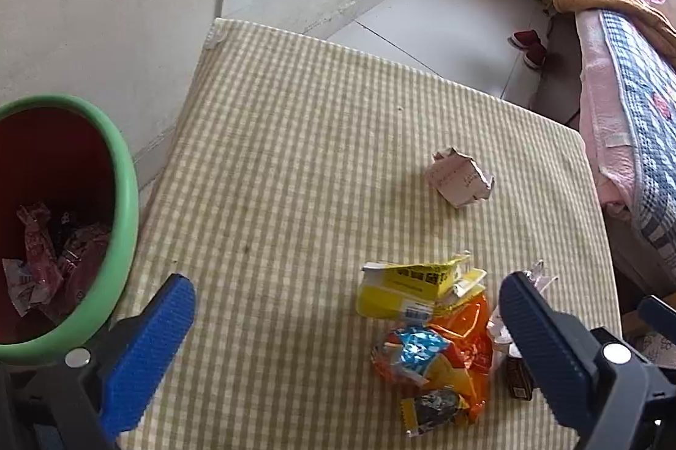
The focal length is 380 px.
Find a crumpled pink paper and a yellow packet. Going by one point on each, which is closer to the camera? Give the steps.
Crumpled pink paper: at (461, 177), depth ≈ 36.9 cm
Yellow packet: at (411, 291), depth ≈ 26.3 cm
Compare the depths: 26.3 < 36.9
Closer to the camera: yellow packet
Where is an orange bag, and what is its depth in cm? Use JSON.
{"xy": [449, 361], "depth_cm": 23.1}
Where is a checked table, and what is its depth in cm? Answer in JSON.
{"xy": [289, 166], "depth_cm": 34.6}
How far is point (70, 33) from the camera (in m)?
0.363
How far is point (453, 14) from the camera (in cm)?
153.2
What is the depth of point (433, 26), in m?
1.418
